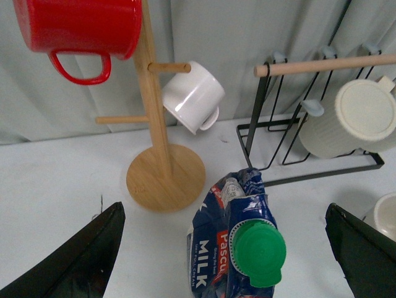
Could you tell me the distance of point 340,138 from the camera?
291 millimetres

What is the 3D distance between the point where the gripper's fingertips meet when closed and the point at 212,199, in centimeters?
11.6

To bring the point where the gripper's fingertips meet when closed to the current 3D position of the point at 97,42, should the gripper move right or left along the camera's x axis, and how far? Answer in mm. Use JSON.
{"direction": "left", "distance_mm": 80}

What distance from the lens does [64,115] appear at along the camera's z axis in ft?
1.30

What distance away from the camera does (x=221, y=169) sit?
419mm

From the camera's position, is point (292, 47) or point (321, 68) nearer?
point (321, 68)

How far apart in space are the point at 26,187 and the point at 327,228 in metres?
0.45

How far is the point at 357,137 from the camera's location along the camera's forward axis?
0.27 metres

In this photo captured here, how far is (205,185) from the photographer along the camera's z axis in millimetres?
398

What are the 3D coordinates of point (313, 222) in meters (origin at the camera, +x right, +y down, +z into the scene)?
(0.169, 0.102, 0.361)

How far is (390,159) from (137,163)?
44.1 cm

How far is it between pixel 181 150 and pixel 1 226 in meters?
0.29

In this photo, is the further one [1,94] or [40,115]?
[40,115]

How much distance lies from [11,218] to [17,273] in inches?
3.41

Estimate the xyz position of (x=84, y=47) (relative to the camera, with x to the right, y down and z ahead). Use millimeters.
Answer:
(-81, -75, 175)

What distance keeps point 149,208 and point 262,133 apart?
0.818 ft

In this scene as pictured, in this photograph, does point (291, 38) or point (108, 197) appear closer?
point (291, 38)

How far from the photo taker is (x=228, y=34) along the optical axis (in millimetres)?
314

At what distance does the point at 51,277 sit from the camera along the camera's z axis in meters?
0.06

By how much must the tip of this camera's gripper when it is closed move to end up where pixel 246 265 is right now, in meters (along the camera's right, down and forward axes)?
(0.017, 0.040, 0.032)

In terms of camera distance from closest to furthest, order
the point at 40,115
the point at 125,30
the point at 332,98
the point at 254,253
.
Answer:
the point at 254,253
the point at 125,30
the point at 332,98
the point at 40,115

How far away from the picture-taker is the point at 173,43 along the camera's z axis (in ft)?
1.03

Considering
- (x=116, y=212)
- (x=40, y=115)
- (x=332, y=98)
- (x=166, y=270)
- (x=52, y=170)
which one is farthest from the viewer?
(x=52, y=170)

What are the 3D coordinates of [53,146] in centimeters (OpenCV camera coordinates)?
(-26.3, -1.1, 44.7)

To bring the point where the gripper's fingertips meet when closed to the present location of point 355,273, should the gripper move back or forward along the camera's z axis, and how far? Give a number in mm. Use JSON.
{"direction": "back", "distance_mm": 19}

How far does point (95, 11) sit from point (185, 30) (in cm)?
16.1

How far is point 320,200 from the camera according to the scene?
0.38 metres
